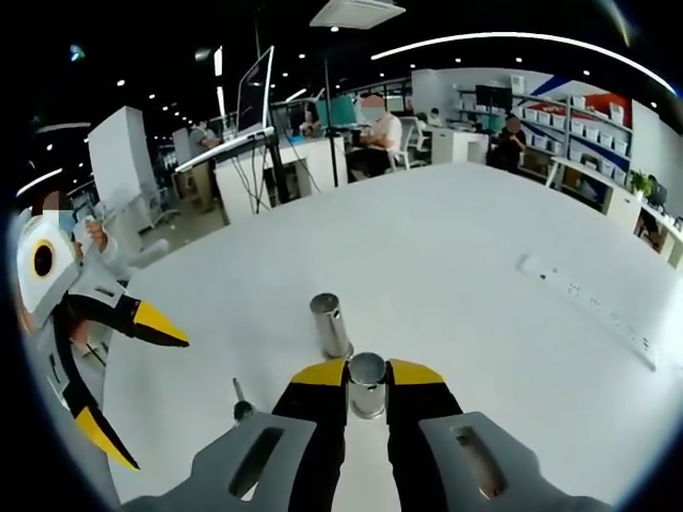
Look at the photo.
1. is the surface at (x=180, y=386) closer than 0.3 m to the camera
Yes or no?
Yes.
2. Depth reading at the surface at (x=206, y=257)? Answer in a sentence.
The surface at (x=206, y=257) sits 0.328 m from the camera.
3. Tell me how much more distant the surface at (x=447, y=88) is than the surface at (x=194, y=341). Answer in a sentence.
The difference in camera distance, the surface at (x=447, y=88) minus the surface at (x=194, y=341), is 3.569 m.
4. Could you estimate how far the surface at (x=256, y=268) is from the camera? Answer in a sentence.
The range from the camera to the surface at (x=256, y=268) is 0.290 m.
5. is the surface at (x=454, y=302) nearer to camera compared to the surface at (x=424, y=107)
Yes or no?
Yes.
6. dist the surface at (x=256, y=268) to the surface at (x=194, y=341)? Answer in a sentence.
The estimated distance from the surface at (x=194, y=341) to the surface at (x=256, y=268) is 0.134 m.
